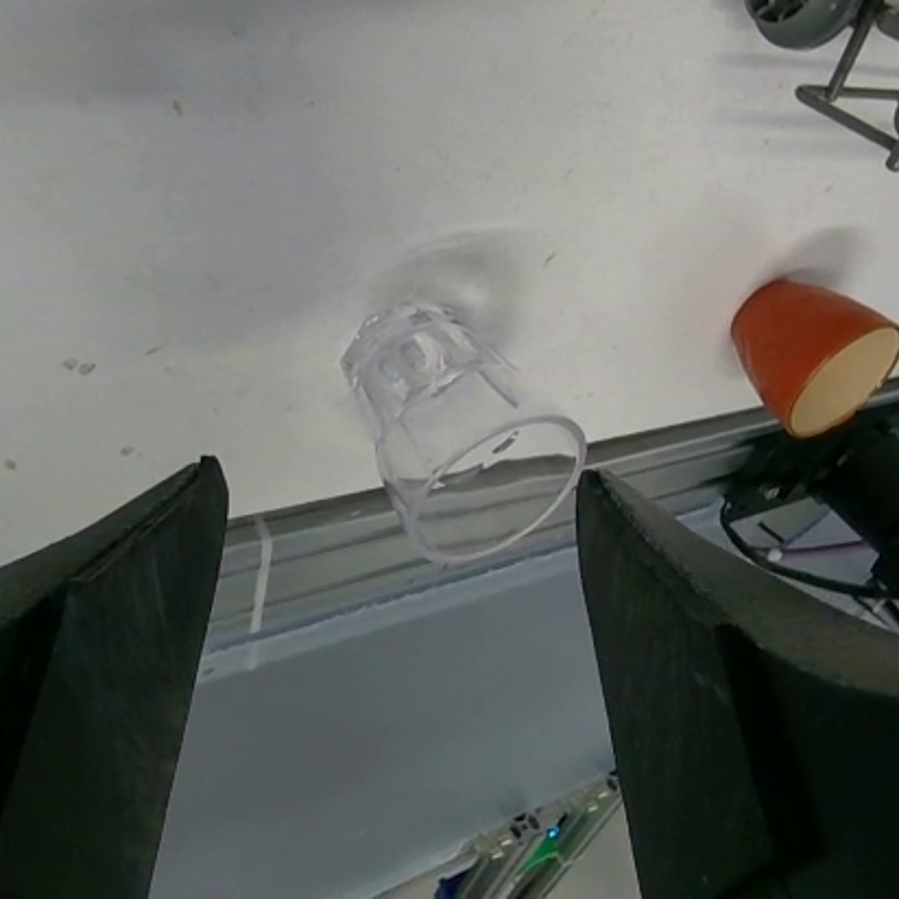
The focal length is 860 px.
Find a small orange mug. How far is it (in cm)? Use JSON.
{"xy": [817, 352], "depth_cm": 35.8}
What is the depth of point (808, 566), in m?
0.629
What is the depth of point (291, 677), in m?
0.423
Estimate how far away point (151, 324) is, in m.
0.251
